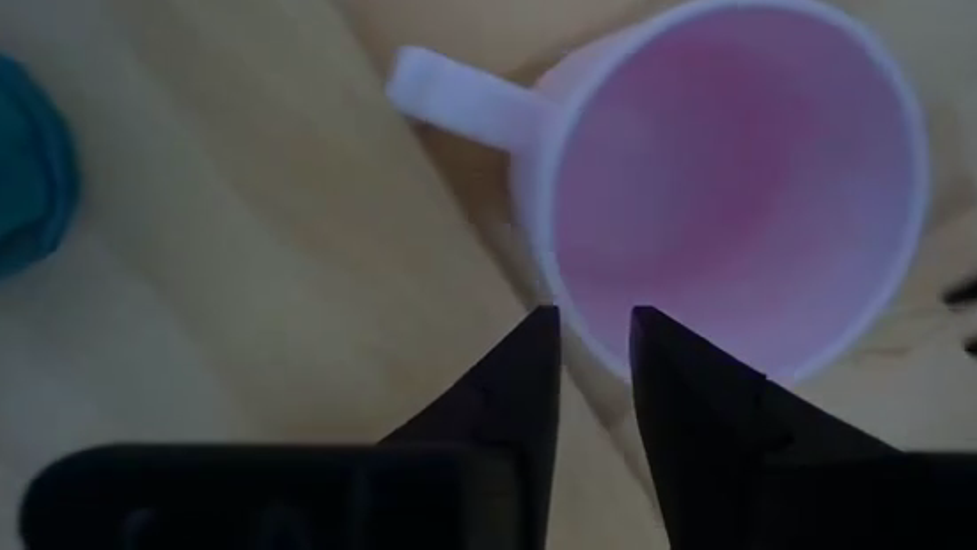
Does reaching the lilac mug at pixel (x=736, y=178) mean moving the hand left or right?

right

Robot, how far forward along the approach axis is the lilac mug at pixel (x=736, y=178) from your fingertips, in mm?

roughly 84 millimeters

